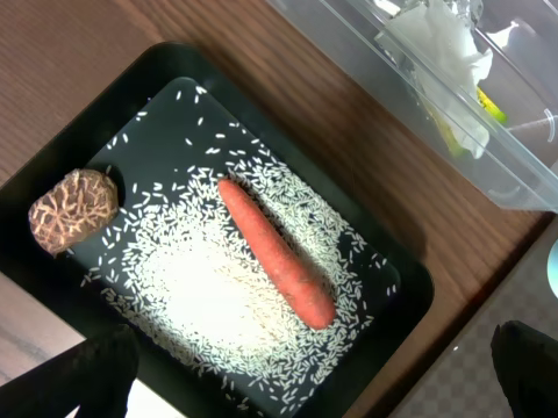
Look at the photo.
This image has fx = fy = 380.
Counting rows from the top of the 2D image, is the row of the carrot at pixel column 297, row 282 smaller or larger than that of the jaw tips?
smaller
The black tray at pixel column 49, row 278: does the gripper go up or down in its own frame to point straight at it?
down
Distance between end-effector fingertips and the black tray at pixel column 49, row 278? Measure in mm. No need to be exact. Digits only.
254
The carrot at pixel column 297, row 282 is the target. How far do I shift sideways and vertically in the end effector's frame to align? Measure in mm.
left: 13 / down: 98
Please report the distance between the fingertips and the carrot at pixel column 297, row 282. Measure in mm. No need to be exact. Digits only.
183
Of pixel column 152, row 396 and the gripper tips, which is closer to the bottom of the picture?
pixel column 152, row 396
